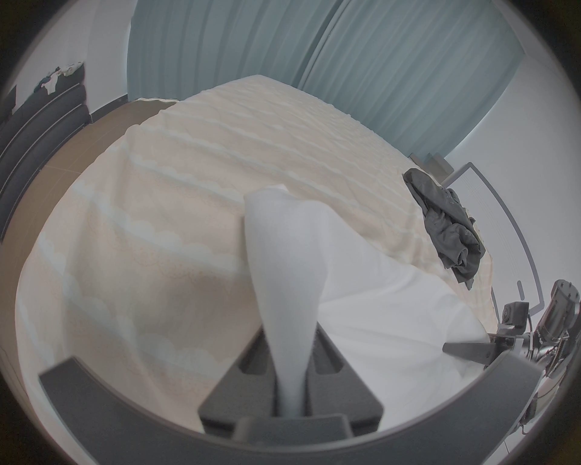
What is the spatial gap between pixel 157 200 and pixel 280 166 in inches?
6.62

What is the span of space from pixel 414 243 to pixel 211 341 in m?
0.363

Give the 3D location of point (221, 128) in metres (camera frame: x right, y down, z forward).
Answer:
(-0.118, -0.180, 0.228)

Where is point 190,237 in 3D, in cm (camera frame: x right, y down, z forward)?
(-8.6, 0.5, 12.1)

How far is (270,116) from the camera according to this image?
0.324m

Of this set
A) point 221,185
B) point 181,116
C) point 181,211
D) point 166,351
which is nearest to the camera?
point 166,351

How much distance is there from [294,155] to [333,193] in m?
0.096

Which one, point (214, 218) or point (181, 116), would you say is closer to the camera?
point (214, 218)

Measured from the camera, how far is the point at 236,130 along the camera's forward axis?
0.781ft

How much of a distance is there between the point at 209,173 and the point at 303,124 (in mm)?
322

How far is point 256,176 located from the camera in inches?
7.64

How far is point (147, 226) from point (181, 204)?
0.039 metres

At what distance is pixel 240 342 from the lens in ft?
0.305

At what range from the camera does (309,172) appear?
0.798 ft

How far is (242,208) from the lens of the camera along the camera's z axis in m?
0.159

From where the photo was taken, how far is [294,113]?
0.402 metres

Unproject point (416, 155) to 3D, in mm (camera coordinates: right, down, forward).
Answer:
(1414, -864, 1346)

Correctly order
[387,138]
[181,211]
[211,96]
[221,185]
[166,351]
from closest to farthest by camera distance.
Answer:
1. [166,351]
2. [181,211]
3. [221,185]
4. [211,96]
5. [387,138]

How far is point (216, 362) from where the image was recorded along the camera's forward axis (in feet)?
0.265

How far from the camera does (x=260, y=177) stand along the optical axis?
19.5 centimetres

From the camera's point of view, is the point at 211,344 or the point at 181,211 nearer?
the point at 211,344

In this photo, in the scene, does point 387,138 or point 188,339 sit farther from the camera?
point 387,138

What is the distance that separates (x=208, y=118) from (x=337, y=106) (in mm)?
1283
